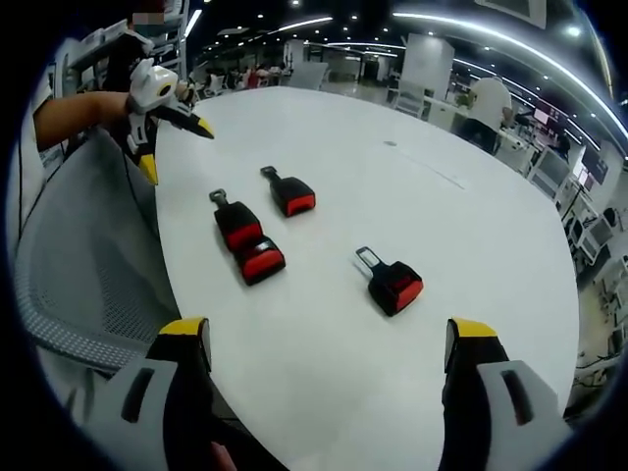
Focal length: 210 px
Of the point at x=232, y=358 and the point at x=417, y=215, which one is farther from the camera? the point at x=417, y=215
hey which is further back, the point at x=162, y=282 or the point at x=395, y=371 the point at x=162, y=282
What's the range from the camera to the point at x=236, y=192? 35.5 centimeters
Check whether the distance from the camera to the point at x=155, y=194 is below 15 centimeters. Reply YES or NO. NO
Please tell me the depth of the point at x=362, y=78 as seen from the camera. 393.3 centimeters
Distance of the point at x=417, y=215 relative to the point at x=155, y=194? 53.7 centimeters
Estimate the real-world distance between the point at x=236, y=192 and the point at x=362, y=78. 526.3 centimeters
